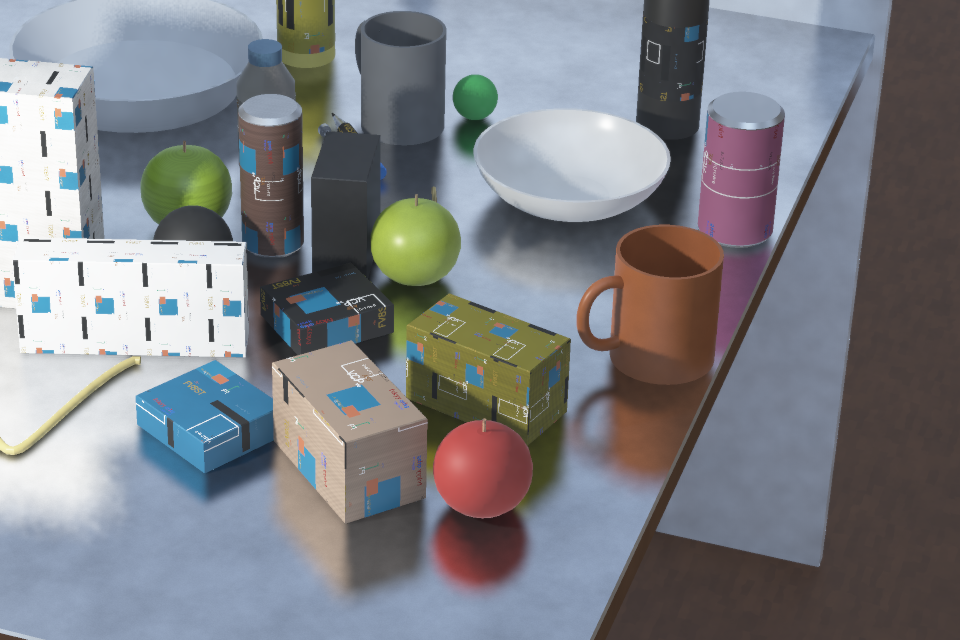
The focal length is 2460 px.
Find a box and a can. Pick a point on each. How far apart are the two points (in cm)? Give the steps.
Box: at (131, 297), depth ≈ 193.5 cm
Can: at (271, 175), depth ≈ 205.1 cm
Difference across the image ≈ 14.4 cm
Depth difference = 205.1 - 193.5 = 11.6 cm
Distance = sqrt(difference across the image^2 + depth difference^2) = sqrt(14.4^2 + 11.6^2) = 18.5 cm
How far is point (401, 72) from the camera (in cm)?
223.7
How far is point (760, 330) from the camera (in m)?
2.727
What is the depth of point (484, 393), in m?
1.871
